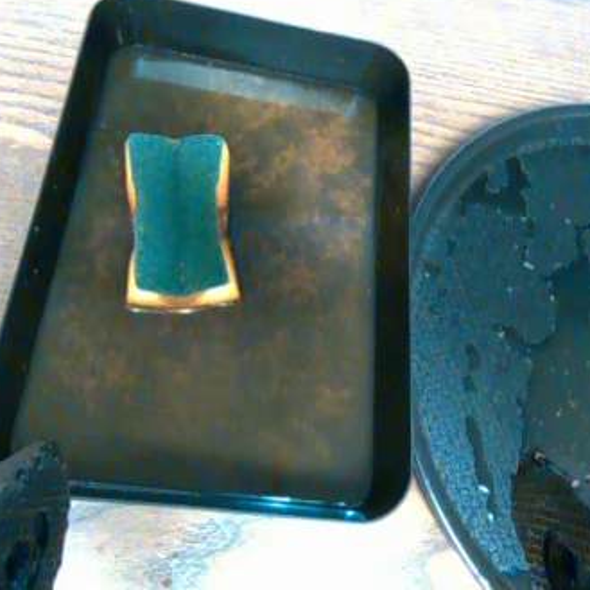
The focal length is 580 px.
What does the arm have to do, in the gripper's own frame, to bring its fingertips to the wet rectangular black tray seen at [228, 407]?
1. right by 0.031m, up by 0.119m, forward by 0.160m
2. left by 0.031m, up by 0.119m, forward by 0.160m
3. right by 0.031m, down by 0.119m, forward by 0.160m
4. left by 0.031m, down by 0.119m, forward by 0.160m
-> 4
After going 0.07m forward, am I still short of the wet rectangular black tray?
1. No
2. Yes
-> 2
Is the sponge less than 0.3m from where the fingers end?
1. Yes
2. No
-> 1
